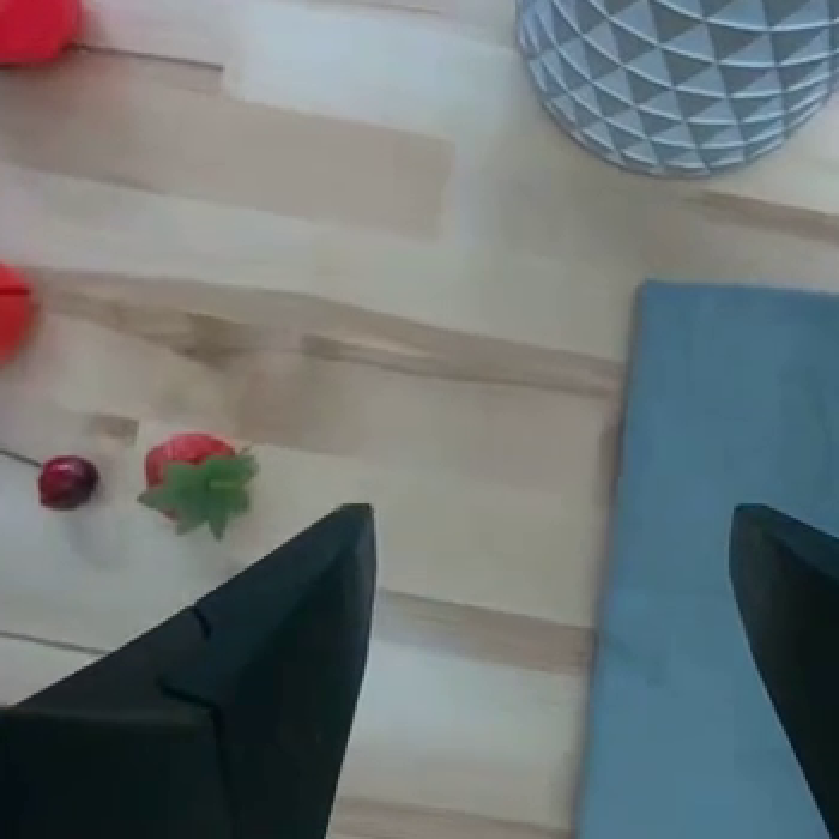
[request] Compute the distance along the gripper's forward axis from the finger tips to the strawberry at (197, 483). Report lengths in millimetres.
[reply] around 144 mm
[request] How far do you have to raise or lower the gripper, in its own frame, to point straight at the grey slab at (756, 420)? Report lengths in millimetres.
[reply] 51 mm down
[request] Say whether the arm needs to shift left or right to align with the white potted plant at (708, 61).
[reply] right
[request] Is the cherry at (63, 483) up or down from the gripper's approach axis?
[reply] down
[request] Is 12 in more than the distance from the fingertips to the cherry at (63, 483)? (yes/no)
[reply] yes
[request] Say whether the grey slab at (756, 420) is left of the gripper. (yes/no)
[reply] no
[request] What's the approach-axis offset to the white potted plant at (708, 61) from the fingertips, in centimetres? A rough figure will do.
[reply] around 15 cm
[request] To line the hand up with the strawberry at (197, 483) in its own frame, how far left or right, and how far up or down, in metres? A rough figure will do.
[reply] 0.11 m left, then 0.06 m down
